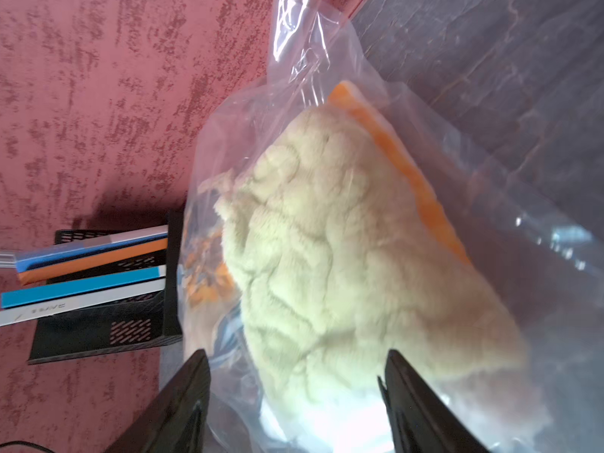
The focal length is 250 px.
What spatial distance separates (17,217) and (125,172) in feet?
0.958

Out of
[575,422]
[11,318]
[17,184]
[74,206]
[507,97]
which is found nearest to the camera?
[575,422]

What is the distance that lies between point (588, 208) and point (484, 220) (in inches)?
2.16

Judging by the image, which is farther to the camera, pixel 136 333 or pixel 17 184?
pixel 136 333

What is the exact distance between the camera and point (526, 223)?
0.183 meters

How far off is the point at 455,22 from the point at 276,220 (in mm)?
244

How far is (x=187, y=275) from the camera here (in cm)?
37.0

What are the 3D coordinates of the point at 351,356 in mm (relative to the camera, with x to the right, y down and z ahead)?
(29, 71, 150)

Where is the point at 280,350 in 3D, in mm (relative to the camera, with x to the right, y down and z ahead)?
(-17, 90, 199)

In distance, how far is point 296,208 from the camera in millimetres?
198

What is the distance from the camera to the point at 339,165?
191mm

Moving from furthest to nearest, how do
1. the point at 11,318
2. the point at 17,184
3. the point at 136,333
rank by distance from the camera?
the point at 136,333 → the point at 17,184 → the point at 11,318

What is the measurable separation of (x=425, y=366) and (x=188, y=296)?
31.9cm

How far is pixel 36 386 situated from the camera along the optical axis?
24.38 inches

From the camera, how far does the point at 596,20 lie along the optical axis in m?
0.170

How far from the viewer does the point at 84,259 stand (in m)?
0.455

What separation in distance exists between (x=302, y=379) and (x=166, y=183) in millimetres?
541

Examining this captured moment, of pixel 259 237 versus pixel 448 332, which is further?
pixel 259 237

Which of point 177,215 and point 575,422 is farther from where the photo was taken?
point 177,215

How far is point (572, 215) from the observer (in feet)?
0.546

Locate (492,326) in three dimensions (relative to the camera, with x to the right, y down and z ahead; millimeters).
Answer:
(99, 48, 134)

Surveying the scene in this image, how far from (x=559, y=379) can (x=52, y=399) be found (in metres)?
0.960

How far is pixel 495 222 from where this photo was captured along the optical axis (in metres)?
0.197
